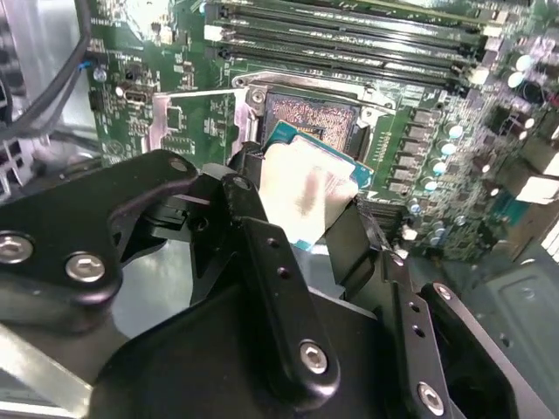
**Question:** I need to know which is nearer the camera, the cpu cover at (162, 122) or the spot at pixel (153, 155).
**Answer:** spot at pixel (153, 155)

**Question:** The cpu cover at (162, 122) to the spot at pixel (17, 167), how far (cm)?
**Answer:** 14.8

**Question:** what is distance of the spot at pixel (231, 333) to the camera
In cm, please.
**Answer:** 6.7

**Question:** Depth ordering question: the spot at pixel (338, 404) in front of the spot at pixel (386, 113) relative to the camera? (yes/no)
**Answer:** yes

**Question:** Looking at this photo, what's the depth of the spot at pixel (322, 51) (cm)?
**Answer:** 20.0

**Question:** From where this photo was taken, how far away is the spot at pixel (17, 167) (cm)?
**Answer:** 25.2

**Question:** How far does the camera sit from the spot at pixel (508, 166) (cm)?
**Answer:** 23.4

